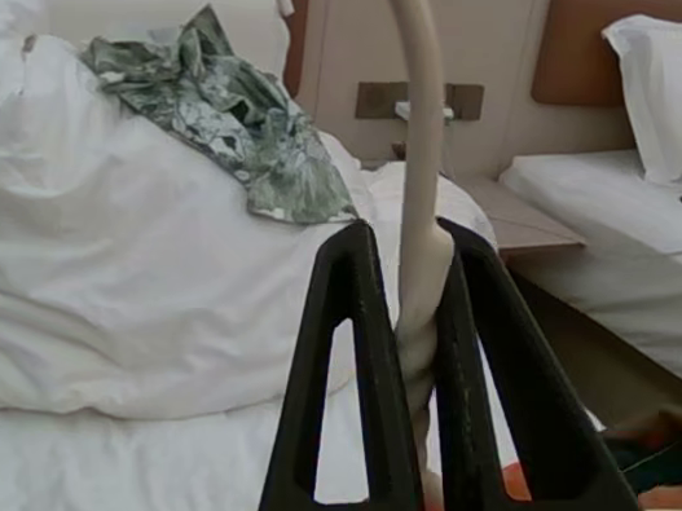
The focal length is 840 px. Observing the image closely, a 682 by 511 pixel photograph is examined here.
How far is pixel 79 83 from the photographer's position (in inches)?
39.60

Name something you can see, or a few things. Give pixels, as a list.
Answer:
- hanger (416, 109)

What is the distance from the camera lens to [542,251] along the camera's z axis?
1838 millimetres

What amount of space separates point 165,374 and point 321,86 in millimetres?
1133

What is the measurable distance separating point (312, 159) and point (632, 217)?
3.327ft

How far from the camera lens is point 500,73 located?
212.1 cm

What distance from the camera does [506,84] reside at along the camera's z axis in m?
2.140

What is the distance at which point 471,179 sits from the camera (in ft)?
7.167

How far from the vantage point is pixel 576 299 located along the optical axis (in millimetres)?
1935

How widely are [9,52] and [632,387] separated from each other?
144.1 centimetres

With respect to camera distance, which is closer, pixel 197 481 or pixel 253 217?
pixel 197 481

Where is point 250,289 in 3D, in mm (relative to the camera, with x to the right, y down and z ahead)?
(-106, 41, 987)

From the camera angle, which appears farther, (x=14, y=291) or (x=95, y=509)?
(x=14, y=291)

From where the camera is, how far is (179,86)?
1051mm

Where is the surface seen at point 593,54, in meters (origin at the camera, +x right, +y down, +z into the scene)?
(0.645, -0.510, 2.182)

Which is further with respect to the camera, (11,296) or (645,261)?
(645,261)

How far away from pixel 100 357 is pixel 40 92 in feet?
1.017

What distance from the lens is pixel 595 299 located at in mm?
1880
